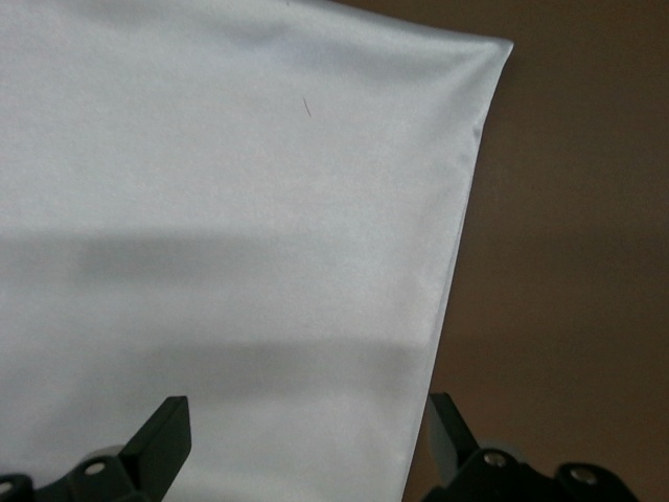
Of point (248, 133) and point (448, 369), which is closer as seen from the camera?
point (248, 133)

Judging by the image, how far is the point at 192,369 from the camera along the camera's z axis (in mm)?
248

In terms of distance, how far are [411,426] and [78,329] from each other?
215 mm

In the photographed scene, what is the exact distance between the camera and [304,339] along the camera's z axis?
0.253m

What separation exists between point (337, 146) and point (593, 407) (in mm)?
248

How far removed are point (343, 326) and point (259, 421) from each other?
0.079m

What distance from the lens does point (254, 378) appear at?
252mm

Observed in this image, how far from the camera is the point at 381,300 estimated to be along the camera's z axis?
256 millimetres

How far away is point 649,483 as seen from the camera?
0.283 meters

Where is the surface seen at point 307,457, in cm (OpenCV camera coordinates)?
(-1.8, 13.0, 25.6)

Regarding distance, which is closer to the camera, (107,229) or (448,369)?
(107,229)

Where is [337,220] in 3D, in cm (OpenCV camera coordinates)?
(0.0, -2.0, 25.1)

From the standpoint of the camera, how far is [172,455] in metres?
0.132

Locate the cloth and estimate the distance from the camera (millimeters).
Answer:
[229, 240], 246 millimeters

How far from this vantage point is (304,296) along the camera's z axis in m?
0.252

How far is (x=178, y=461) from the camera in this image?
5.42 inches

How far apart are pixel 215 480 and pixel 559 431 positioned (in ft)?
0.758
